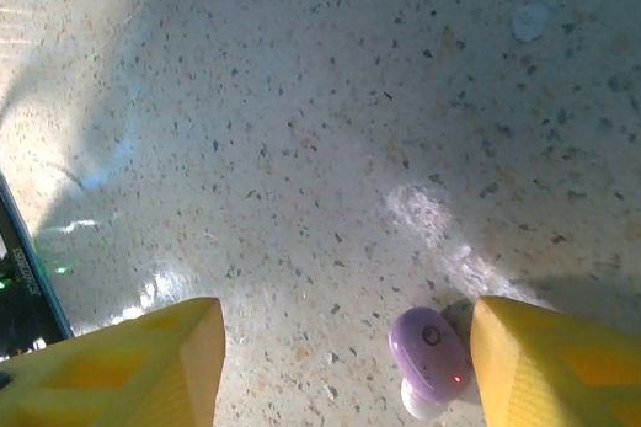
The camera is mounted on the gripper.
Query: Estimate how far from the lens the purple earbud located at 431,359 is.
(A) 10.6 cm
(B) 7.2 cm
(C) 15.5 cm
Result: (A)
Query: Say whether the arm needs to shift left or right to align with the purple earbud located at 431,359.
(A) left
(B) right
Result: (B)
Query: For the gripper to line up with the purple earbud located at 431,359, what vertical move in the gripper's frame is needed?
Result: 1.8 cm down
